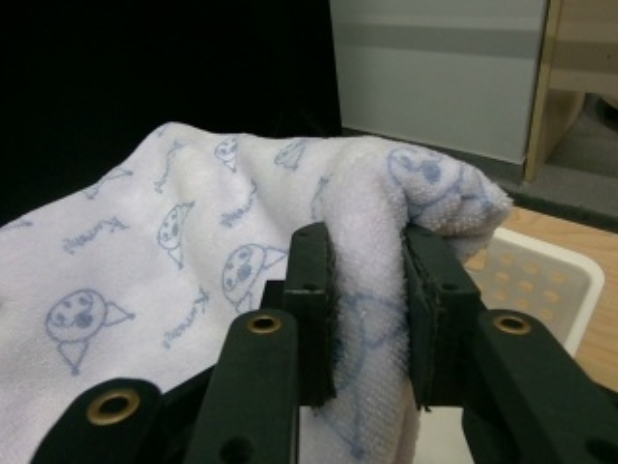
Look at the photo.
The surface at (441, 261) and the surface at (344, 348) sit about 2.6 centimeters from each other.
The estimated depth of the surface at (344, 348) from the camera is 8.4 centimeters.
The surface at (55, 294) sits 15.8 centimeters from the camera.
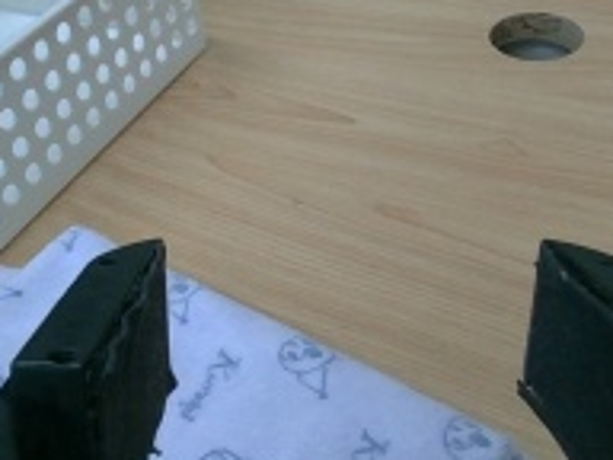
The surface at (365, 113) and the surface at (68, 263) sit about 16.8 centimeters from each other.
The estimated depth of the surface at (365, 113) from the camera is 35.3 centimeters.
The surface at (423, 17) sits 41.1 centimeters from the camera.
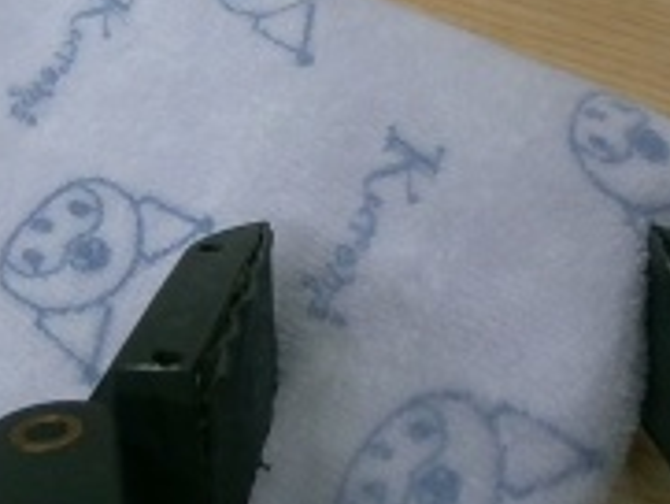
The surface at (283, 502) and the surface at (198, 231) sit about 3.7 centimeters from each other.
The estimated depth of the surface at (586, 272) from the camera is 8.9 centimeters.
The surface at (638, 350) sits 8.1 centimeters from the camera.
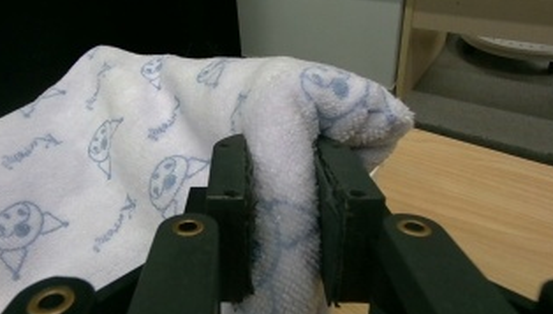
The surface at (367, 187) and the surface at (164, 149) sit about 8.8 centimeters from each other.
The estimated depth of the surface at (115, 89) from the camera is 17.2 centimeters.
The surface at (337, 191) sits 8.0 centimeters from the camera.
